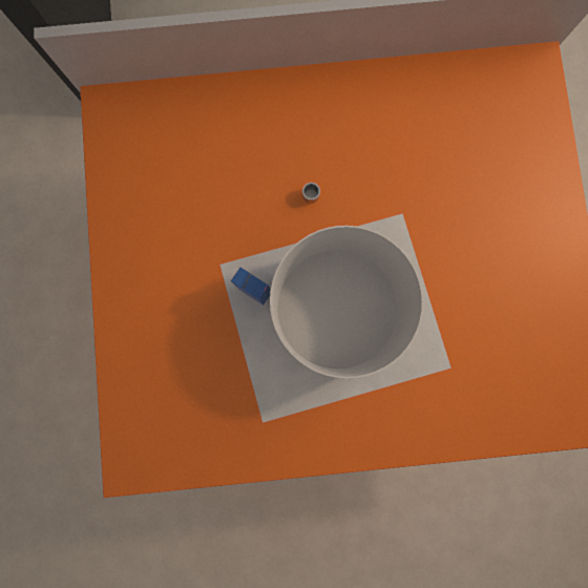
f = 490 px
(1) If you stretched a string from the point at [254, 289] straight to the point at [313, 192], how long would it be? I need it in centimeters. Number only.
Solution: 27
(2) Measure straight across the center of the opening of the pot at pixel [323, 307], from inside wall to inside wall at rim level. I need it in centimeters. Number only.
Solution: 25
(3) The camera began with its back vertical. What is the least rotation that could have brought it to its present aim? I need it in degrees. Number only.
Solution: 84
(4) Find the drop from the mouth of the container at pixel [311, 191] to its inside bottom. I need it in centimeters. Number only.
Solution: 3
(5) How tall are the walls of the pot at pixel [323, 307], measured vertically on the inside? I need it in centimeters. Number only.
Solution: 18
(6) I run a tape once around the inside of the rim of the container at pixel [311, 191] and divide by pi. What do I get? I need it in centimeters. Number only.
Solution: 3
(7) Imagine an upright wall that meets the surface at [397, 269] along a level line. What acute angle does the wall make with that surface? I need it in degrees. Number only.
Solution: 1
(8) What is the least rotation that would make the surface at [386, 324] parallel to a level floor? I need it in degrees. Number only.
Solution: 1
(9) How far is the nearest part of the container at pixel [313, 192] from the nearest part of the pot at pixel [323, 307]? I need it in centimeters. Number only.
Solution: 10
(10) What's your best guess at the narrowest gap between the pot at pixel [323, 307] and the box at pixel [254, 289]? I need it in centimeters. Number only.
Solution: 1
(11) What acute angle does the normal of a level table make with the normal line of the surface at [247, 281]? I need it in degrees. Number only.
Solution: 1
